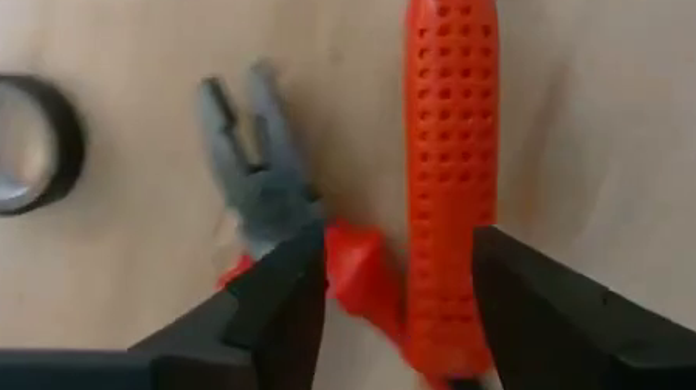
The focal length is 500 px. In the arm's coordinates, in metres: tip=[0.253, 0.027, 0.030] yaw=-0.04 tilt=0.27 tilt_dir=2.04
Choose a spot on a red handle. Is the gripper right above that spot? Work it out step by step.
Red handle: at (450, 172)
Going straight down, the gripper lands at: (402, 230)
Error right in the picture ≈ 0.011 m
Error up in the picture ≈ 0.015 m
Picture right, in the arm's axes = (cos(yaw), sin(yaw)) = (cos(-0.04), sin(-0.04)) = (0.999, -0.040)
Picture up, in the arm's axes = (-sin(yaw), cos(yaw)) = (0.040, 0.999)
Move = error right * picture right + error up * picture up = 0.011 * (0.999, -0.040) + 0.015 * (0.040, 0.999) = (0.012, 0.015) m
Target = tip + move = (0.253, 0.027) + (0.012, 0.015) = (0.265, 0.042) m
Distance to move = sqrt(0.012^2 + 0.015^2) = 0.019 m
Lined up (within 0.02 m)? 0.019 < 0.02, so yes
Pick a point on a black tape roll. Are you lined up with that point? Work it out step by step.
Black tape roll: at (10, 146)
Going straight down, the gripper lands at: (402, 230)
Error right in the picture ≈ -0.122 m
Error up in the picture ≈ 0.019 m
Picture right, in the arm's axes = (cos(yaw), sin(yaw)) = (cos(-0.04), sin(-0.04)) = (0.999, -0.040)
Picture up, in the arm's axes = (-sin(yaw), cos(yaw)) = (0.040, 0.999)
Move = error right * picture right + error up * picture up = -0.122 * (0.999, -0.040) + 0.019 * (0.040, 0.999) = (-0.121, 0.024) m
Target = tip + move = (0.253, 0.027) + (-0.121, 0.024) = (0.132, 0.051) m
Distance to move = sqrt((-0.121)^2 + 0.024^2) = 0.123 m
Lined up (within 0.02 m)? 0.123 >= 0.02, so no
